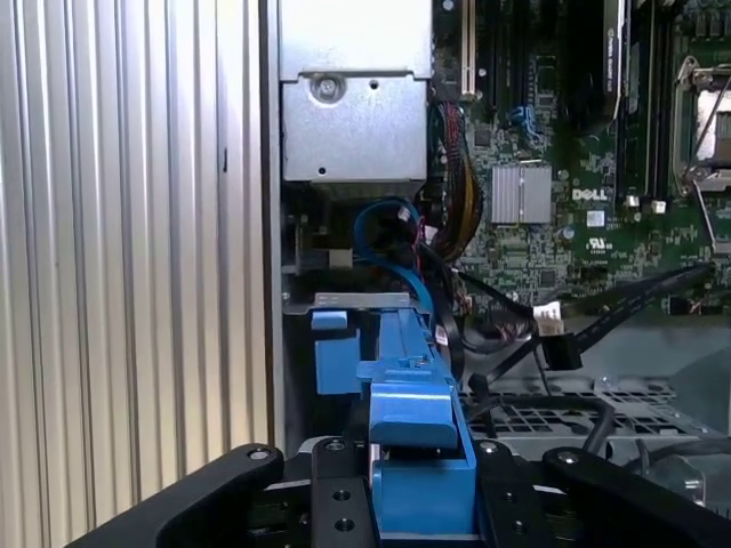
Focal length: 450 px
<question>Give a pixel on a blue carrier, and its distance along the optical axis in inches. Return JSON.</question>
<answer>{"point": [414, 417], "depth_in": 4.1}</answer>
<question>How far off is the point at [466, 288] from the point at [564, 151], in inches? Return JSON.</question>
<answer>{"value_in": 4.9}</answer>
